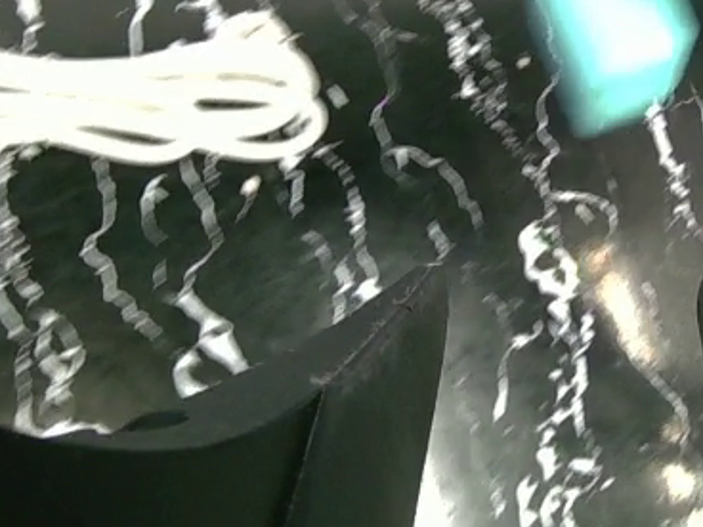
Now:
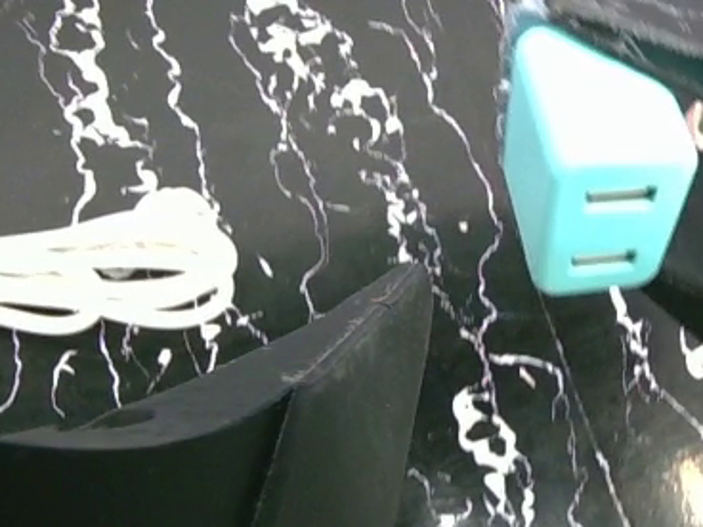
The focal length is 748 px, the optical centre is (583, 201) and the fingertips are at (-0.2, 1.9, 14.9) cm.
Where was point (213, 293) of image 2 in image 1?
[293, 121]
